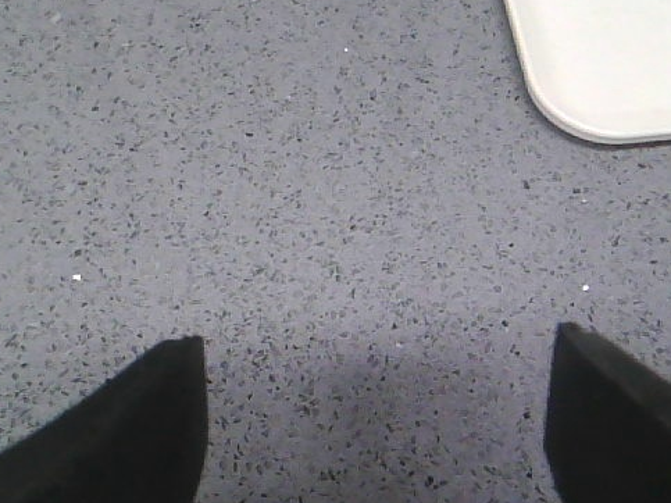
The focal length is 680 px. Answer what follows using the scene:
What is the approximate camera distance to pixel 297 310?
0.251m

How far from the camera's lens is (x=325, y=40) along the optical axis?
30.1 centimetres

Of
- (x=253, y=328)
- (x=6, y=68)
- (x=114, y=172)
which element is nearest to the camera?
(x=253, y=328)

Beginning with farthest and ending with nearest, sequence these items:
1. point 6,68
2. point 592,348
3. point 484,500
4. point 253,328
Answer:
1. point 6,68
2. point 253,328
3. point 484,500
4. point 592,348

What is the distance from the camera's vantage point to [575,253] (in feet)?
0.848

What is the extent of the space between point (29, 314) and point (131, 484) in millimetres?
183

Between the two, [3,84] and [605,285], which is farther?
[3,84]

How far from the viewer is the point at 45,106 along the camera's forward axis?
0.944 ft

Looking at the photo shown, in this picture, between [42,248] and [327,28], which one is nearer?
[42,248]

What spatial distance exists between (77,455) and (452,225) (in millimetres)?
202

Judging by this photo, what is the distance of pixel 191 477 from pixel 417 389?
0.460 ft

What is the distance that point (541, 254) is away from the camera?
0.258 metres

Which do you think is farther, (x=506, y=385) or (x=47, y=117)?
(x=47, y=117)

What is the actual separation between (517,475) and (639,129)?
14.8 centimetres

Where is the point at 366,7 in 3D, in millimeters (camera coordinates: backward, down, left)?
(-308, -112, -14)

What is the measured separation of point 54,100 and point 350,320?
0.155 m

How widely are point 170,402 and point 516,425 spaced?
161 millimetres

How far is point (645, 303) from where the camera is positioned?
25.0cm

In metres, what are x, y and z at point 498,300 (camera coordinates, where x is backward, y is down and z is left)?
(-0.251, 0.018, -0.060)

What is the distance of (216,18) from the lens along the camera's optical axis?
0.306m

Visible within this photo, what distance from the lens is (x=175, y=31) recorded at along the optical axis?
0.995ft

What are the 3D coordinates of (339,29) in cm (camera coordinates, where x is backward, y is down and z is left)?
(-30.3, -10.0, -0.2)

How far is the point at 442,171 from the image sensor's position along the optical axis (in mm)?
274
